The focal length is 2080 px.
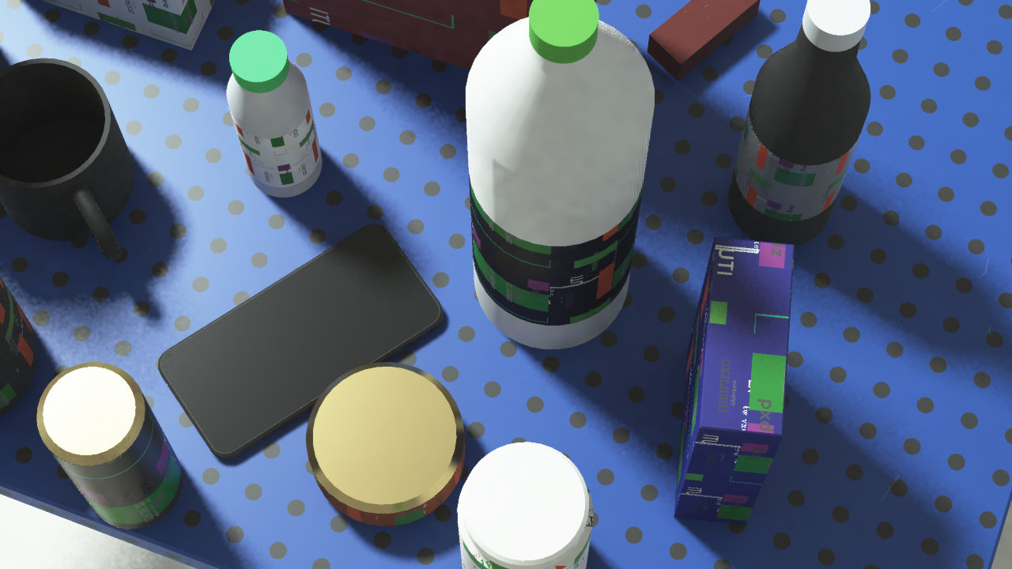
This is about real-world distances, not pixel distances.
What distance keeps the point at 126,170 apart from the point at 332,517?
0.761 ft

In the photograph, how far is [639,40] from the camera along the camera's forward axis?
1237 millimetres

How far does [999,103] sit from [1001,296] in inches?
4.79

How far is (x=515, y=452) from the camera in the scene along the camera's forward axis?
1.017 m

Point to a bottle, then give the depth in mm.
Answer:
[273, 116], 1108 mm

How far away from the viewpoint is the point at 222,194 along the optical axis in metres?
1.203

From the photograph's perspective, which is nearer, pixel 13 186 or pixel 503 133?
pixel 503 133

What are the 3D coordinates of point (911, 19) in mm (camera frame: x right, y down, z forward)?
(242, -158, 1242)

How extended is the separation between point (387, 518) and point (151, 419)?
0.147 m

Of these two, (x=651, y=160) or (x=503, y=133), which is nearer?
(x=503, y=133)

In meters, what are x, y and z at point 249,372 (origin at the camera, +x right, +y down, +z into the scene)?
(-0.142, 0.049, 1.155)

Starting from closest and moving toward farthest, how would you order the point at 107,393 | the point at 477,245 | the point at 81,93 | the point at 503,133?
the point at 503,133
the point at 107,393
the point at 477,245
the point at 81,93

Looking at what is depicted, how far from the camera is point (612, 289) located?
1.116 m

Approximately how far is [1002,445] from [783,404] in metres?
0.222

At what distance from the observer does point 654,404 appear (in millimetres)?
1156

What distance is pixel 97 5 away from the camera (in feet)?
4.013

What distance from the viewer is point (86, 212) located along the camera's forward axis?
3.696 ft

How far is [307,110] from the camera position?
1131 mm

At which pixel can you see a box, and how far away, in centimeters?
[734, 380], 98.4 centimeters
